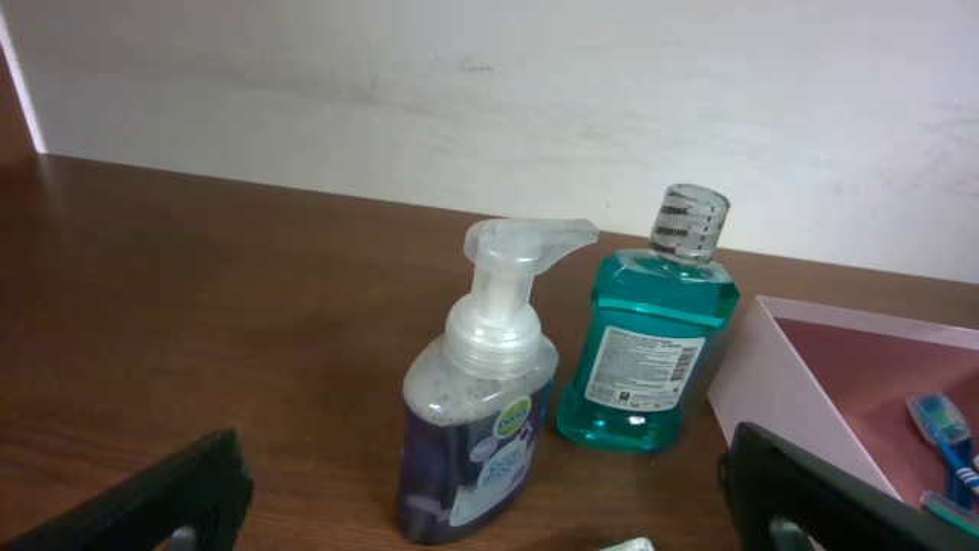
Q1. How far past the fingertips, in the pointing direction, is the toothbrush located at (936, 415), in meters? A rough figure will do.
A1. 0.20 m.

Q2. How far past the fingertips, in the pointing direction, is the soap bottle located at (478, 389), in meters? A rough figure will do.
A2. 0.09 m.

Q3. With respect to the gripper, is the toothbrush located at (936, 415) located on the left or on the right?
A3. Right.

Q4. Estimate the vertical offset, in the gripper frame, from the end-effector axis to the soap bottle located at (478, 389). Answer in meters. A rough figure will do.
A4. Down by 0.06 m.

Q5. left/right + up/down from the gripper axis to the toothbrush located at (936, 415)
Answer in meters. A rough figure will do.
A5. Right by 0.32 m, down by 0.17 m.

